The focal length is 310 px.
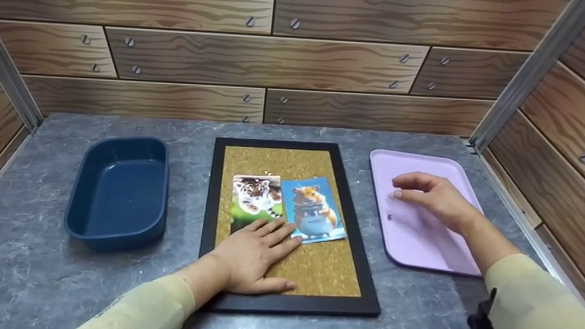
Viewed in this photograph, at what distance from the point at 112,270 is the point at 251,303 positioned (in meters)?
0.245

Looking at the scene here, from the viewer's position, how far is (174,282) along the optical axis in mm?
391

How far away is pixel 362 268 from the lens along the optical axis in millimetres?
555

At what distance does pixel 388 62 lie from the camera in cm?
74.0

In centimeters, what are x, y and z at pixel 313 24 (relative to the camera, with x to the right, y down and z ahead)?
(4.2, -29.2, 65.7)

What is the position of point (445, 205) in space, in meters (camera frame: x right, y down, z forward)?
(0.263, 0.072, 0.569)

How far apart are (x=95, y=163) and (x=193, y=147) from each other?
0.216 meters

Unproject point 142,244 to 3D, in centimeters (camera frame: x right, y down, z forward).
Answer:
(-27.4, 14.7, 53.1)

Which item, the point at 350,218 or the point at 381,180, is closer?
the point at 350,218

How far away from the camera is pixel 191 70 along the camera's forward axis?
698 mm

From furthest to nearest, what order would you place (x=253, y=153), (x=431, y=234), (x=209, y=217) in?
(x=253, y=153), (x=431, y=234), (x=209, y=217)

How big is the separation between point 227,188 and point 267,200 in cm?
8.8

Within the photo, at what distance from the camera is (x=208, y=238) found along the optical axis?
54.4 cm

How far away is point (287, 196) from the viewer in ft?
2.110

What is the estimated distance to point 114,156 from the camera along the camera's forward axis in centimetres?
61.2

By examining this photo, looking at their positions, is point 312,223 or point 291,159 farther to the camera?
point 291,159

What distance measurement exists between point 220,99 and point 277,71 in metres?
0.159

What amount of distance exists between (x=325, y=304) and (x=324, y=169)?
0.301 meters

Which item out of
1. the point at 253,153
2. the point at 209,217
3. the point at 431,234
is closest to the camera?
the point at 209,217

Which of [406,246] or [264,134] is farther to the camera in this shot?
[264,134]

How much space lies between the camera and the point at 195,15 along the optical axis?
2.026ft

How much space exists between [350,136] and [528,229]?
43.2 cm

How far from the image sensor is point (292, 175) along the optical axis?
2.267ft
